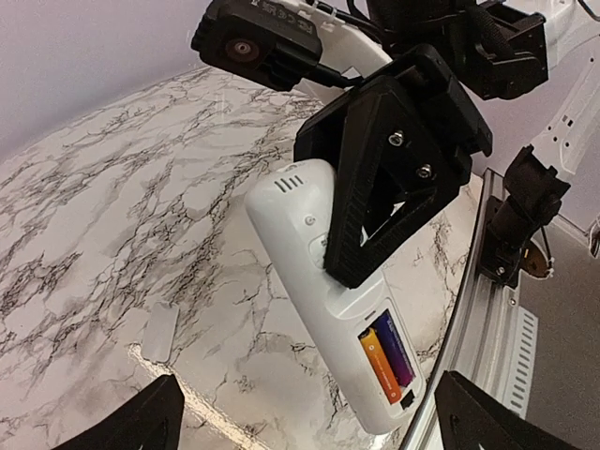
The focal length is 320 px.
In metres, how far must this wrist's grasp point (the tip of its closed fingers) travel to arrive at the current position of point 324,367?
0.19

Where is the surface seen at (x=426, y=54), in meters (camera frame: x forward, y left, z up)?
(0.115, -0.052, 0.076)

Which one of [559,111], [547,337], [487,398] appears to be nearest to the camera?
[487,398]

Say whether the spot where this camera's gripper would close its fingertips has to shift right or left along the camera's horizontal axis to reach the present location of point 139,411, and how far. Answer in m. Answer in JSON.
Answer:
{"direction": "left", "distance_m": 0.045}

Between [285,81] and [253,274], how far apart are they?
227mm

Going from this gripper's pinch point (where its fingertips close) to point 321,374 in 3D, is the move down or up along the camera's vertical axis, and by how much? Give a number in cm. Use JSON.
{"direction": "down", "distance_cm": 7.6}

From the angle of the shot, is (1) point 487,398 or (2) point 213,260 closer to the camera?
(1) point 487,398

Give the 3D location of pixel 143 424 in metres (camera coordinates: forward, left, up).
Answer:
(0.067, 0.044, -0.052)

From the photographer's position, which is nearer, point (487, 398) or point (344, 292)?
point (487, 398)

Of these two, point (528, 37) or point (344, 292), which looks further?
point (528, 37)

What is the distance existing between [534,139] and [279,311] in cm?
38.3

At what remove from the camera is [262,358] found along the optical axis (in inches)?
10.51

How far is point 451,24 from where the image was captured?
15.4 centimetres

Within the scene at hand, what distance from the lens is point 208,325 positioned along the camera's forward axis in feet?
0.92

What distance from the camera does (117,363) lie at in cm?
23.4

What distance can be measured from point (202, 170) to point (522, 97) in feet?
1.91

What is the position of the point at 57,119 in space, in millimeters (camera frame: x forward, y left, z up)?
(463, 488, 220)

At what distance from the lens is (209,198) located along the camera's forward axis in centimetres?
39.1

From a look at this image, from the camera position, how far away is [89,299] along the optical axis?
0.876 feet

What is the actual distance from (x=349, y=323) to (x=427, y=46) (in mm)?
126

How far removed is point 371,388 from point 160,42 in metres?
0.77

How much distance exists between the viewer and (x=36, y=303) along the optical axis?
0.25 m

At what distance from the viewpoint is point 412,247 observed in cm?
39.2

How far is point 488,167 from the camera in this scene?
1.918 feet

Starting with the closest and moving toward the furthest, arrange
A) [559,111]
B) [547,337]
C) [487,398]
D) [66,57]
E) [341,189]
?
[487,398]
[341,189]
[559,111]
[547,337]
[66,57]

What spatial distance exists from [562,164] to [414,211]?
315 mm

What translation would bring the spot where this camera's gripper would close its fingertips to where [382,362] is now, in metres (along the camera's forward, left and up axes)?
(0.038, -0.033, -0.005)
